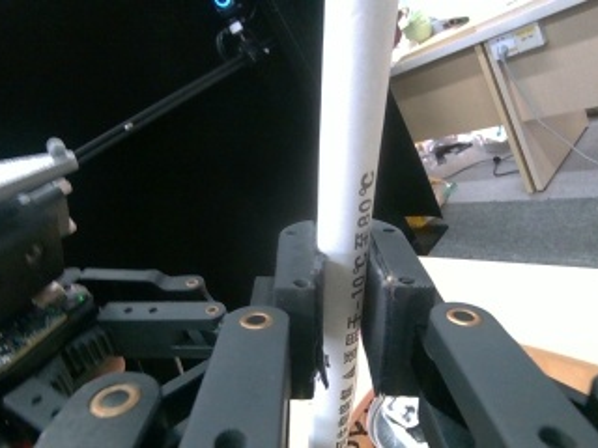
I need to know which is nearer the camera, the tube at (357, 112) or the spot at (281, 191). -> the tube at (357, 112)
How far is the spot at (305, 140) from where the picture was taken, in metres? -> about 1.57 m
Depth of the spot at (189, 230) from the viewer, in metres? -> about 1.32 m
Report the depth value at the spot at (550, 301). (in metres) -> about 0.43 m
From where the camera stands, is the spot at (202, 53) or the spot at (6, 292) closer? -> the spot at (6, 292)
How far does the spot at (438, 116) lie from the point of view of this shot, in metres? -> about 1.81 m
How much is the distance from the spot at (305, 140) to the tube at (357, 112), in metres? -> about 1.53 m
